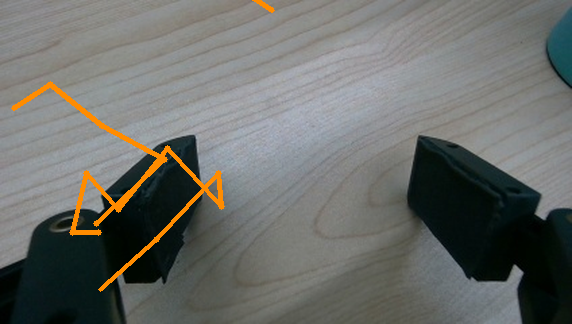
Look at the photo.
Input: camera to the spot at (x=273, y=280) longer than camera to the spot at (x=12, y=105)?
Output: no
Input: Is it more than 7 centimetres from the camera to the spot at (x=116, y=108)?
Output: yes
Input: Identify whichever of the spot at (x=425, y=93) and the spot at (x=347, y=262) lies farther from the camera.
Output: spot at (x=425, y=93)
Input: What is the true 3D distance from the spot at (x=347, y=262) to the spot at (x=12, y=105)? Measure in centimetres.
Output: 14.7
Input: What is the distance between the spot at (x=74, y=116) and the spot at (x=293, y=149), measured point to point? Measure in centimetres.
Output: 9.0
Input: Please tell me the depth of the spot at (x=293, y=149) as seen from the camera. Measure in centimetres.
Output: 11.4
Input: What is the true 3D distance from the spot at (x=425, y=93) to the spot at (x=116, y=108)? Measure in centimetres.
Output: 13.1
